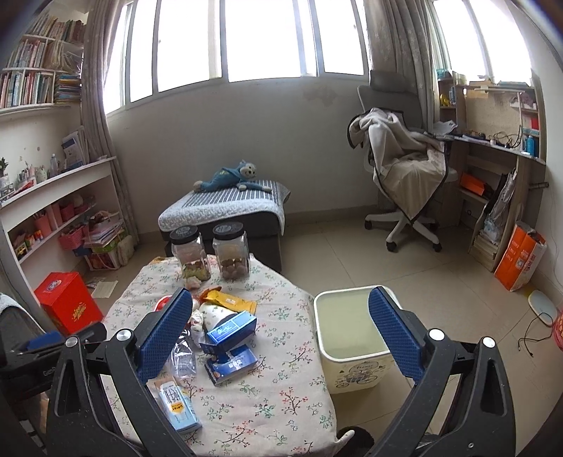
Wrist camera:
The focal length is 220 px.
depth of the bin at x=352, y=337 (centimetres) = 61
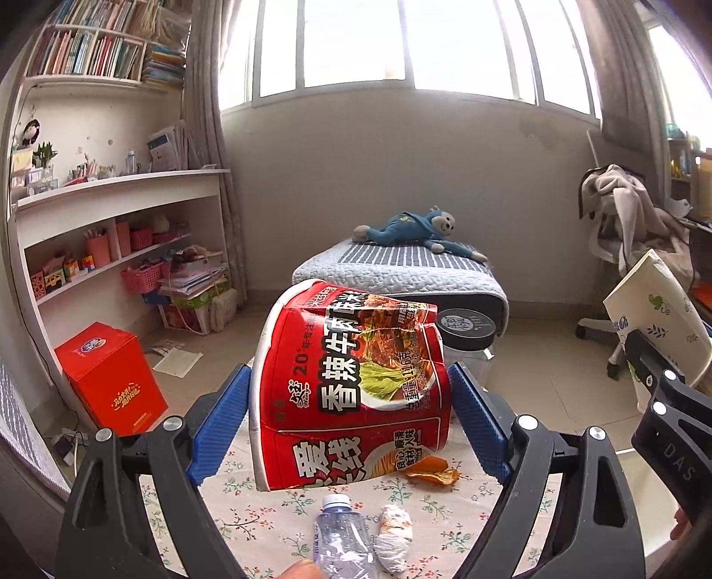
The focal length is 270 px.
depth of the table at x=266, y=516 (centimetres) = 24
